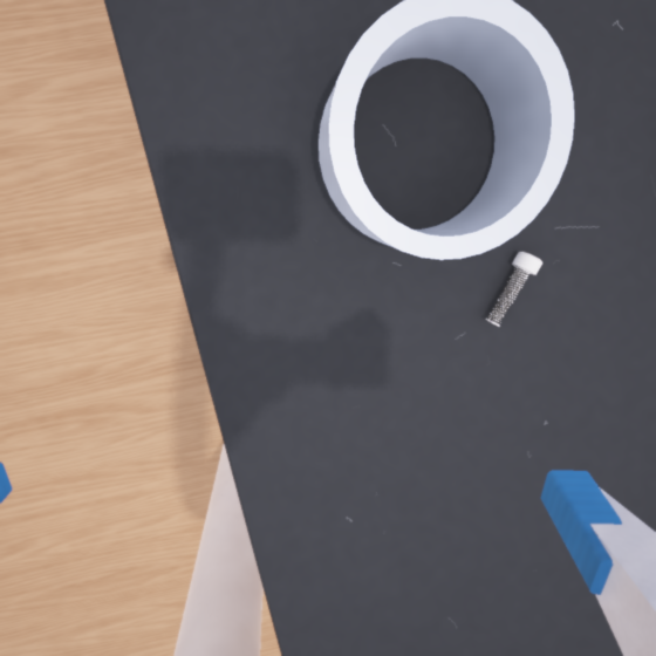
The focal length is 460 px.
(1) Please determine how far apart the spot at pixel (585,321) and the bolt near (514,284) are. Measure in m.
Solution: About 0.053 meters.
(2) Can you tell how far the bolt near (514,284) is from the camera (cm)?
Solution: Estimated at 23.0 centimeters.
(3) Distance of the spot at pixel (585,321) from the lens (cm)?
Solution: Approximately 24.9 centimeters.
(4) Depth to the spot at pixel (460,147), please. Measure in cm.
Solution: About 21.9 centimeters.
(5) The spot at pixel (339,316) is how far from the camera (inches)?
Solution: About 9.2 inches.
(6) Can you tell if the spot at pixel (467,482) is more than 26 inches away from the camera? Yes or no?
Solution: no
